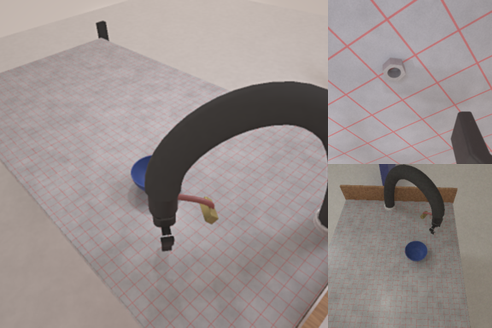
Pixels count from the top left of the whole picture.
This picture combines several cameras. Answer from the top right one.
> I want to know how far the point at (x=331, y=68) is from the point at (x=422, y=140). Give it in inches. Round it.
It comes to 4 inches.
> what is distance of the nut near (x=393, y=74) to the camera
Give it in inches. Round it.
Roughly 6 inches from the viewpoint.
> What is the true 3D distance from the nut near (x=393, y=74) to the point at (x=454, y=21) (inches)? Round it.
They're about 2 inches apart.
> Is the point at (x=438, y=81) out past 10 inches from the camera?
No.
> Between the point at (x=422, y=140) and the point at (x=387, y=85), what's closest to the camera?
I'd say the point at (x=387, y=85).
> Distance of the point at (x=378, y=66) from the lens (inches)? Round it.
Roughly 6 inches.
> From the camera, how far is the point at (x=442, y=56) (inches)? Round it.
The camera is 5 inches from the point at (x=442, y=56).
